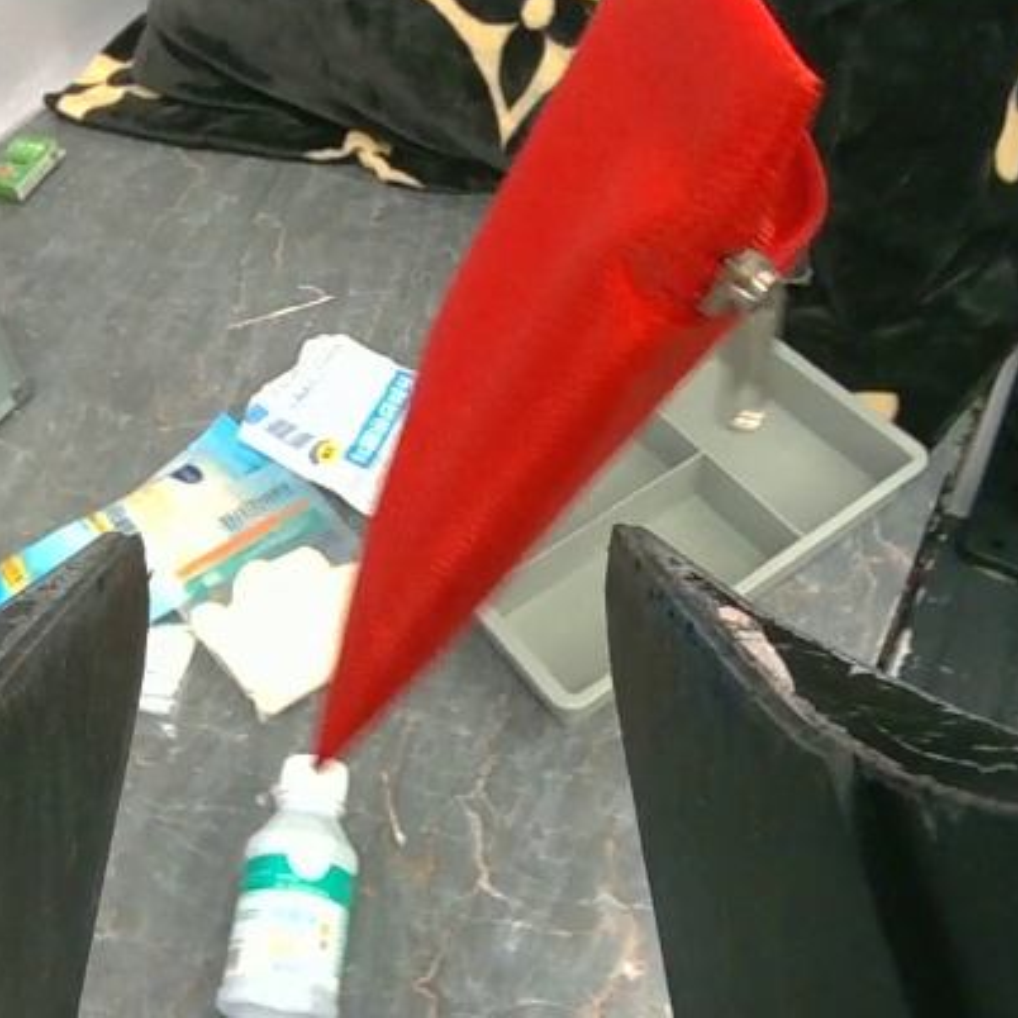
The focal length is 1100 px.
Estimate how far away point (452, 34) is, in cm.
66.9
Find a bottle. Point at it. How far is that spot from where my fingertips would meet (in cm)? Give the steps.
Where the fingertips would meet: at (372, 551), depth ≈ 14.9 cm
Bottle: at (300, 859), depth ≈ 42.6 cm
Ahead = object depth − fingertip depth = 42.6 − 14.9 = 27.7 cm
Right of the fingertips ≈ -3.2 cm
Down from the fingertips ≈ 15.5 cm
Straight-line distance = √(ahead² + right² + down²) = √(27.7² + (-3.2)² + 15.5²) = 31.9 cm
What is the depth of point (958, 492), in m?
0.57
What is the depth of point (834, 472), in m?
0.58
